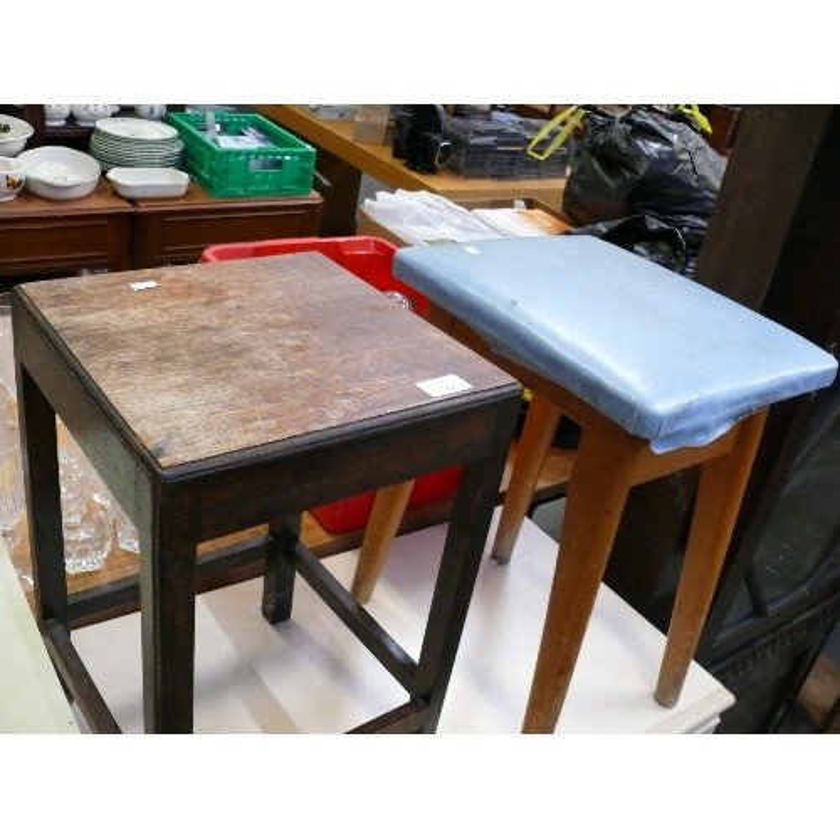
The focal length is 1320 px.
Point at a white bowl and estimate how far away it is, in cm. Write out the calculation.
Location: (61, 172)
Edges: (19, 158), (98, 178)
Size in pixels = √((98 - 19)² + (178 - 158)²) = 81 px
True size ≈ 21.6 cm
Distance = focal length · true size / size in pixels = 1320 · 21.6 / 81 = 352.0 cm
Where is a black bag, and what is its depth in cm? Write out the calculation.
Location: (644, 173)
Edges: (572, 148), (716, 197)
Size in pixels = √((716 - 572)² + (197 - 148)²) = 152 px
True size ≈ 36.4 cm
Distance = focal length · true size / size in pixels = 1320 · 36.4 / 152 = 316.1 cm
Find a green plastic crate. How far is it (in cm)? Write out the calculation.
Location: (244, 162)
Edges: (167, 121), (311, 175)
Size in pixels = √((311 - 167)² + (175 - 121)²) = 154 px
True size ≈ 43.4 cm
Distance = focal length · true size / size in pixels = 1320 · 43.4 / 154 = 372.0 cm
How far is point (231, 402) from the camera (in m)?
1.77
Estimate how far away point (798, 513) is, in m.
2.87
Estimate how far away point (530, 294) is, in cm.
204.5
